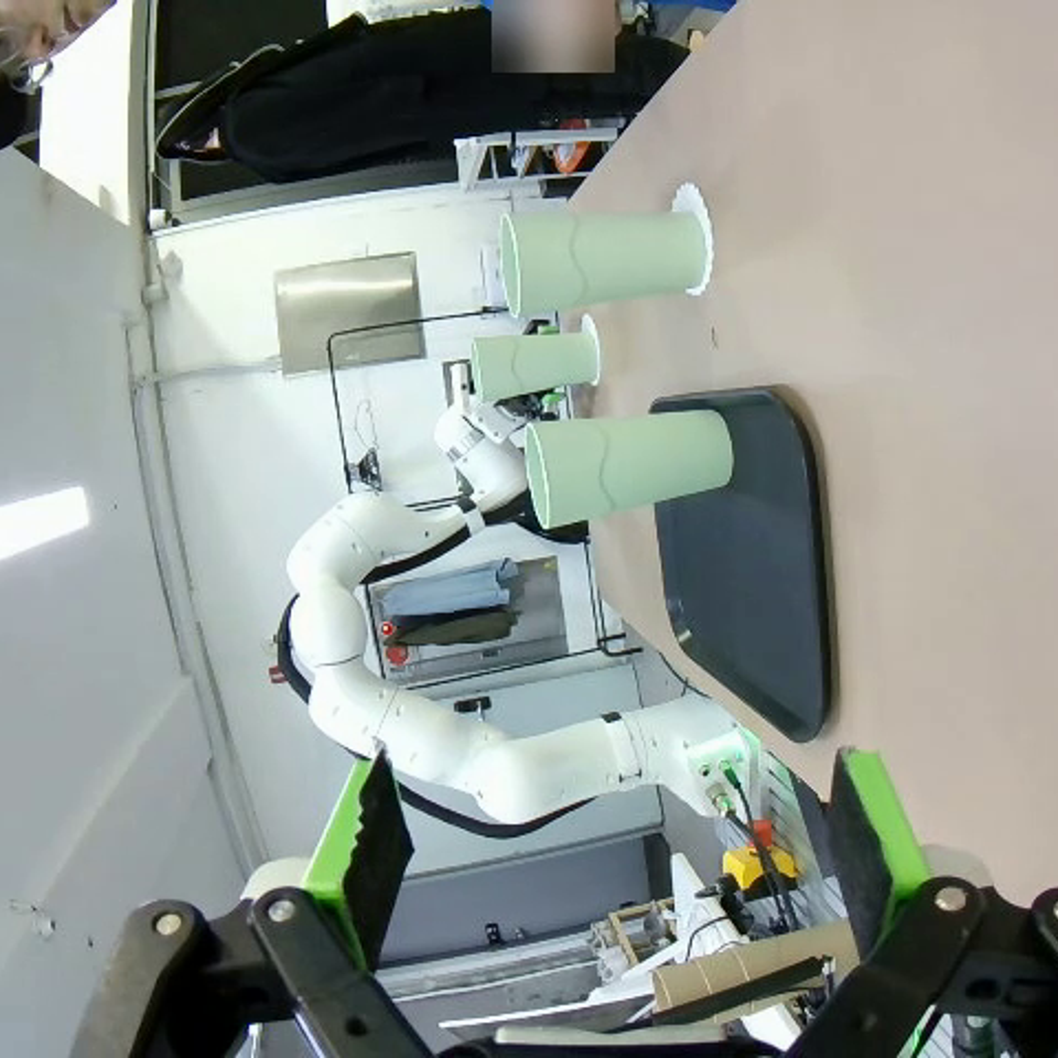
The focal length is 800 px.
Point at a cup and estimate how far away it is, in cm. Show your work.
Pixel: (591, 468)
Endpoints: (620, 418), (639, 504)
Apparent size = √((639 − 620)² + (504 − 418)²) = 88 px
Actual size ≈ 7.0 cm
Depth = focal length × actual size ÷ apparent size = 800 × 7.0 ÷ 88 = 63.6 cm
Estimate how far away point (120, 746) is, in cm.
291.8
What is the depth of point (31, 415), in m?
2.482
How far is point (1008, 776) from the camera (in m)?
0.364
